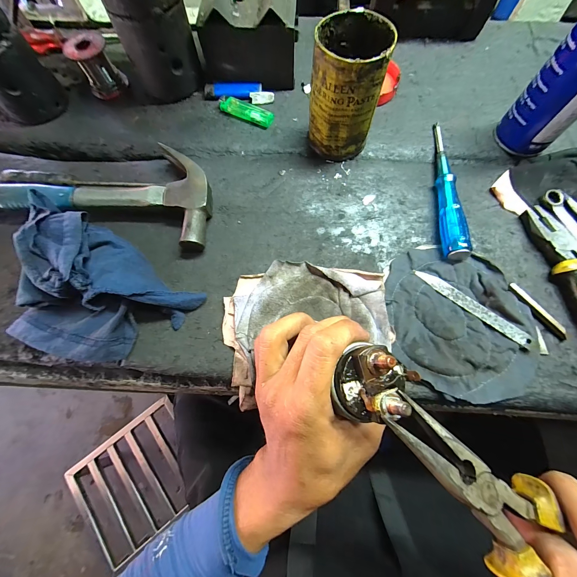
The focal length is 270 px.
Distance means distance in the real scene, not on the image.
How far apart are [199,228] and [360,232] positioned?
18.4 centimetres

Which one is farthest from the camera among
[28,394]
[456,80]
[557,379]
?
[28,394]

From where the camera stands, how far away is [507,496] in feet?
0.488

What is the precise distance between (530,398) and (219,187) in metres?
0.394

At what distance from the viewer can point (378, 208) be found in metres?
0.320

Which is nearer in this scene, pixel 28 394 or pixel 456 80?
pixel 456 80

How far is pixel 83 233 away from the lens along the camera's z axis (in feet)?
0.879

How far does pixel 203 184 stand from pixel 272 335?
0.696ft

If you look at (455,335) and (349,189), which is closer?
(455,335)

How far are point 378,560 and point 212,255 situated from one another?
415 millimetres

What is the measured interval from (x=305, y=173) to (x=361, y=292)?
17.2 cm

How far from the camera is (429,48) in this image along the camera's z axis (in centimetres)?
41.4

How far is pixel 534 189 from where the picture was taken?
319mm

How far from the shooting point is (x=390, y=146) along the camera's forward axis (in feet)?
1.145

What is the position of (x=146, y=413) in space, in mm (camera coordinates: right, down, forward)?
(-438, 384, 819)

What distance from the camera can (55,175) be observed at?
0.327 metres

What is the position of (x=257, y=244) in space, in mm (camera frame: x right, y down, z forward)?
(-37, -51, 313)

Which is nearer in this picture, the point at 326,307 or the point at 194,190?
the point at 326,307

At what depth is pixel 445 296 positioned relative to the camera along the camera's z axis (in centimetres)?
27.2

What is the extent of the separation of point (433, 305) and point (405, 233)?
9.2 centimetres

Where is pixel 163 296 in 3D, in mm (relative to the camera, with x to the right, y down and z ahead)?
(-124, 8, 265)

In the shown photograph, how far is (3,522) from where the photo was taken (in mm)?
931

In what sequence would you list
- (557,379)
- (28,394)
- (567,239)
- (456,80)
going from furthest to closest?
(28,394)
(456,80)
(567,239)
(557,379)
